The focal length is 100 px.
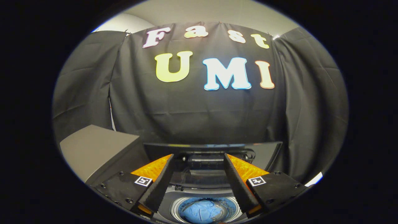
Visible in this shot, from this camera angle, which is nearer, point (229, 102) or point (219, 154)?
point (219, 154)

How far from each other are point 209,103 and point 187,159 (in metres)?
0.583

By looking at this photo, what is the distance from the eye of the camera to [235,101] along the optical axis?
0.721m

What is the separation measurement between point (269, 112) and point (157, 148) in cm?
87.0

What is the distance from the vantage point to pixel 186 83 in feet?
2.400

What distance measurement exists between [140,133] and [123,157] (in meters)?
0.729

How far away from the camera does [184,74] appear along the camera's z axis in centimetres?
71.9

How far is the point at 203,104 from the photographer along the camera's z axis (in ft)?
2.450

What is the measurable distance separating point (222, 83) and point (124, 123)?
3.001 ft

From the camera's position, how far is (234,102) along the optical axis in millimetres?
724

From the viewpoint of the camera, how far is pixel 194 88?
733 mm

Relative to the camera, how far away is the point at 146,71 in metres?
0.690

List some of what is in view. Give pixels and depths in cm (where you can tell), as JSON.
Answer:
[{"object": "black cloth wall", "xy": [199, 112], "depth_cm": 76.0}, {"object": "washing machine lid", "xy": [213, 148], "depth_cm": 20.3}, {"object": "clothes", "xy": [201, 212]}, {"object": "flat grey table", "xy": [93, 149]}]

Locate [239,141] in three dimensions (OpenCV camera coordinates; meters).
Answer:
(0.315, 0.244, 0.793)

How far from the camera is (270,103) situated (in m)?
0.720

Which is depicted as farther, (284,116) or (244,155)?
(284,116)

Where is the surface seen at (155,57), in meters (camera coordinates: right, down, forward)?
(-0.408, -0.590, 0.681)

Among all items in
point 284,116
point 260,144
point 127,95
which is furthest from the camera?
point 127,95
